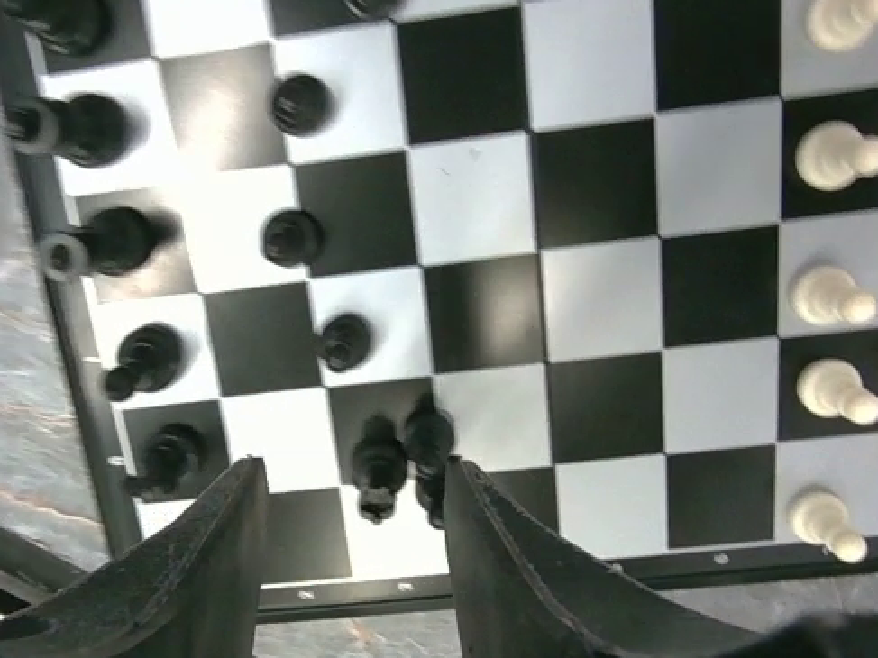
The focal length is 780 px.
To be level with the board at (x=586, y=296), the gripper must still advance 2.9 inches.
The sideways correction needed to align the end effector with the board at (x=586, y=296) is 2.5 inches right.
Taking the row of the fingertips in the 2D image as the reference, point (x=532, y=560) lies below it.
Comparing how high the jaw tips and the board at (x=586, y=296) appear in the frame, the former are lower.
